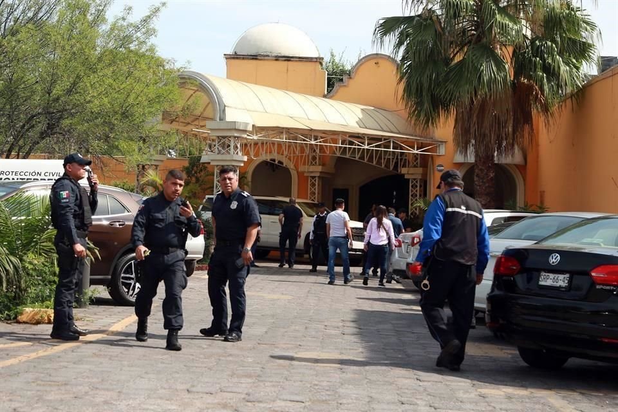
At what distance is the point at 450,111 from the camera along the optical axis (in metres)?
21.9

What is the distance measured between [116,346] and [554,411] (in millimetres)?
4155

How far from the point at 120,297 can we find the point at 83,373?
17.0 ft

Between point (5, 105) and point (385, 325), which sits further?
point (5, 105)

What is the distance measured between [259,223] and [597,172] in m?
12.5

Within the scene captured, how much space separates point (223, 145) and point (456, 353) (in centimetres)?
1657

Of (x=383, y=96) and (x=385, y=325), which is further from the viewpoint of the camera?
(x=383, y=96)

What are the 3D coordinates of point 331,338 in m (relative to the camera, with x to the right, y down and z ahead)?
(0.24, 1.43, 9.79)

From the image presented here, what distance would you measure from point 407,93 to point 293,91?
13840 mm

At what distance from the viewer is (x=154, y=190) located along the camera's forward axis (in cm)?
2683

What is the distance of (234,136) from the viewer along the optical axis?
2331 cm

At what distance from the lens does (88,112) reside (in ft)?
64.3

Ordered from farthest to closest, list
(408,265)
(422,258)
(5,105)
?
(5,105) → (408,265) → (422,258)

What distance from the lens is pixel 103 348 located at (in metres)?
8.34

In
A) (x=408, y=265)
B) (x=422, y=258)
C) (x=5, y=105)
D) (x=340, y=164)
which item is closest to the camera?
(x=422, y=258)

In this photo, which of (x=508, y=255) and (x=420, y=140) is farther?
(x=420, y=140)

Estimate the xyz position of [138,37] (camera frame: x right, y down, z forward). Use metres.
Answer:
(-4.03, -3.97, 21.39)

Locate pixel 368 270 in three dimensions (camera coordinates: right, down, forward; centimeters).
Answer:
(123, 133, 1870)

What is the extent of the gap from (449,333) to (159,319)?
4.44 metres

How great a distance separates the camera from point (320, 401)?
627cm

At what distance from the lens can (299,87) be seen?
3534 centimetres

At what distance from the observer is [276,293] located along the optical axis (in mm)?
15703

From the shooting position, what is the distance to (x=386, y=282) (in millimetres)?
19516
